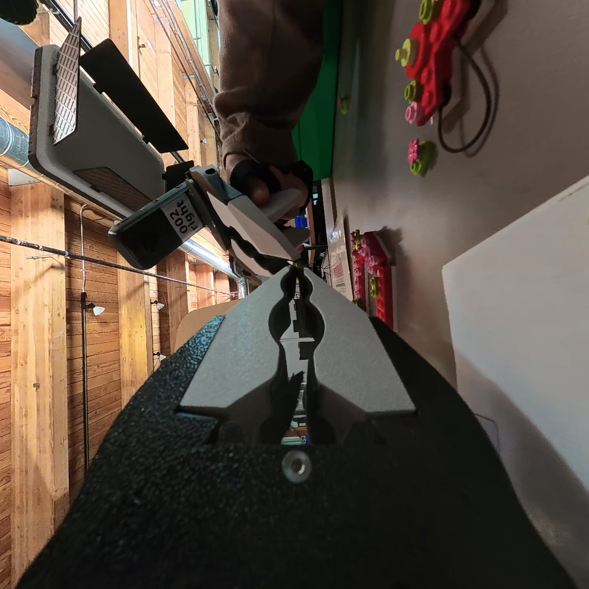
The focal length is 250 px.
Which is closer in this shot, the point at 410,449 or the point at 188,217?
the point at 410,449

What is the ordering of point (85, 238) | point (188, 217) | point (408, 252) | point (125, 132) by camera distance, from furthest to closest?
point (85, 238) > point (125, 132) > point (188, 217) > point (408, 252)

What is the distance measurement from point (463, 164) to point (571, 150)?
1.58 inches

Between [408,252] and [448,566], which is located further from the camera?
[408,252]

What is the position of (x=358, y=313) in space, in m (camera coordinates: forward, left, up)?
(0.097, -0.025, -0.008)

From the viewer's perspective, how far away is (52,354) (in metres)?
2.135

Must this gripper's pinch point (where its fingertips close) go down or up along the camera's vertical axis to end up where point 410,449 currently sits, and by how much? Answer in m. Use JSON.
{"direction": "down", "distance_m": 0.050}

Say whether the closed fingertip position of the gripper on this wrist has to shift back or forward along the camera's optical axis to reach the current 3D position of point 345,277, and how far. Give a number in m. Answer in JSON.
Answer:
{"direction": "forward", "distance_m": 0.217}

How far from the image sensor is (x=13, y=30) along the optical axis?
1.424m

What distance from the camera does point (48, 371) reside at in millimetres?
2107

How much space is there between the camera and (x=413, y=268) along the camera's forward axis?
14.5cm

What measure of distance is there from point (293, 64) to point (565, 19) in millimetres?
217

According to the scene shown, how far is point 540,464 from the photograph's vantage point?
7.1cm

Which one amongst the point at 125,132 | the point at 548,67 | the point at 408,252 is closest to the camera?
the point at 548,67

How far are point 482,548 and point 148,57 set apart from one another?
23.509 feet

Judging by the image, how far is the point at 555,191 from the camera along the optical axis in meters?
0.062

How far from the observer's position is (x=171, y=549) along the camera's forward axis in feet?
0.130

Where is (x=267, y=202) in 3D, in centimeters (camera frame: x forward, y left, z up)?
(18.6, 2.0, 6.9)

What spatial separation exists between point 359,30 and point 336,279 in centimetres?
34.0

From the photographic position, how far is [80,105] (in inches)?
16.02

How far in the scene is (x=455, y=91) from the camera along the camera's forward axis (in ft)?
0.308

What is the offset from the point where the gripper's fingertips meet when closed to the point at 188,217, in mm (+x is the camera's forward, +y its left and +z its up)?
(100, 108, 63)

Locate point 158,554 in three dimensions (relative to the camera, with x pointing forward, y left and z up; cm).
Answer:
(3.9, 2.2, -4.1)

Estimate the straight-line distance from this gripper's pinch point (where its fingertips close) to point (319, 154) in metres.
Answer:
0.310

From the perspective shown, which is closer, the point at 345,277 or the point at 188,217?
the point at 188,217

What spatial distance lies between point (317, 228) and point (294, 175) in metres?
1.617

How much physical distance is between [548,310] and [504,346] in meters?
0.020
